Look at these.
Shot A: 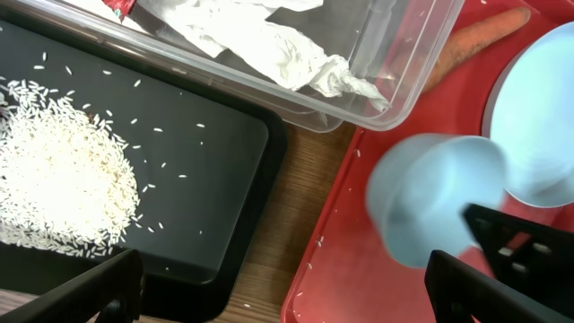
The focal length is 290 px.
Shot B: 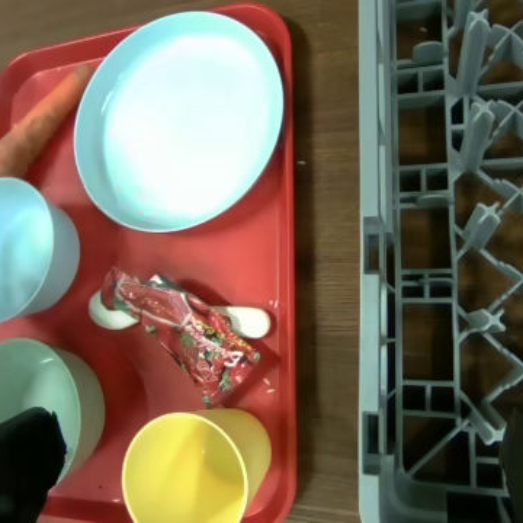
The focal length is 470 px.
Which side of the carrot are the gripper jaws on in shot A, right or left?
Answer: left
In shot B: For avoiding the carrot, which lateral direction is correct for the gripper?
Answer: right
